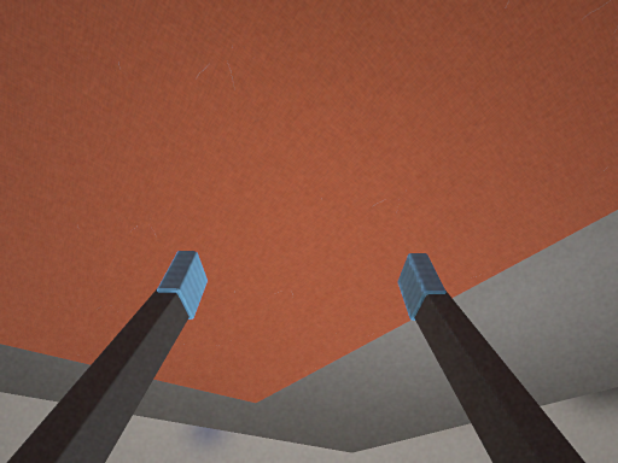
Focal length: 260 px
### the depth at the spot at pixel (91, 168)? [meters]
Approx. 0.309 meters.

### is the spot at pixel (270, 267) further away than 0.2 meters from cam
Yep.

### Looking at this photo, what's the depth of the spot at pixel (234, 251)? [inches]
Approx. 15.7 inches.

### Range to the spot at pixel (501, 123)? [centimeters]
Approx. 27.8 centimeters.

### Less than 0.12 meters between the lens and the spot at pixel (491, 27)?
Nope.

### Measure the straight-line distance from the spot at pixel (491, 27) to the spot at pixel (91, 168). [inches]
Approx. 17.5 inches.

